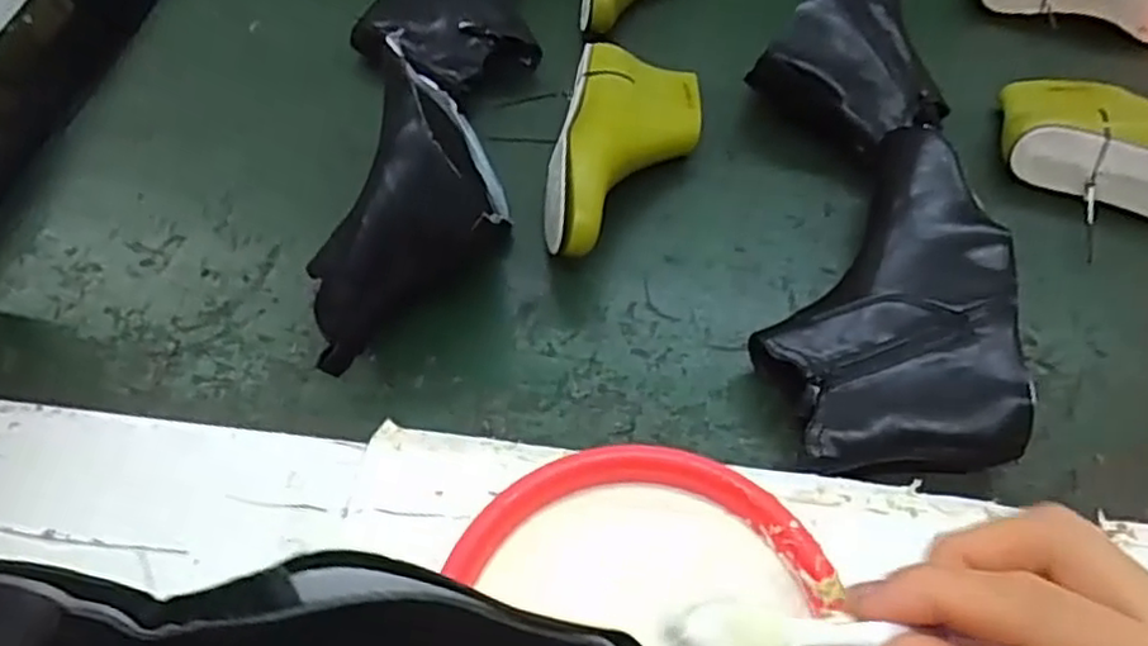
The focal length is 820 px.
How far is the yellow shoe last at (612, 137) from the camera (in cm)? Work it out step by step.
Endpoints: (623, 48), (561, 256)
Real span: about 17.0 cm
Span in pixels = sqrt((623 - 561)^2 + (256 - 48)^2) = 217 px
Depth = focal length * real span / span in pixels = 820 * 17.0 / 217 = 64.2 cm
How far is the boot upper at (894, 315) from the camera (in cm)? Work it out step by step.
Endpoints: (896, 129), (896, 472)
Real span: about 23.5 cm
Span in pixels = 472 - 129 = 343 px
Depth = focal length * real span / span in pixels = 820 * 23.5 / 343 = 56.2 cm
